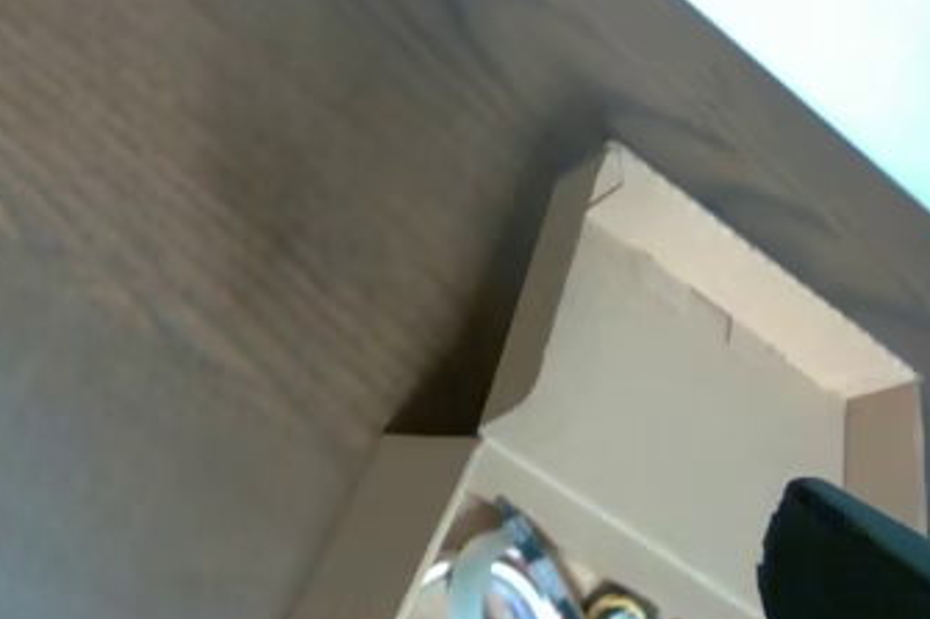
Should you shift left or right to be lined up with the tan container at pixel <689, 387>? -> I'm going with right.
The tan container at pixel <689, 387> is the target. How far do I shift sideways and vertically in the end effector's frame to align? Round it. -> Go 16 cm to the right and 18 cm down.
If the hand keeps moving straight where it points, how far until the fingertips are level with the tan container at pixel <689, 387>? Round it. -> Approximately 26 cm.
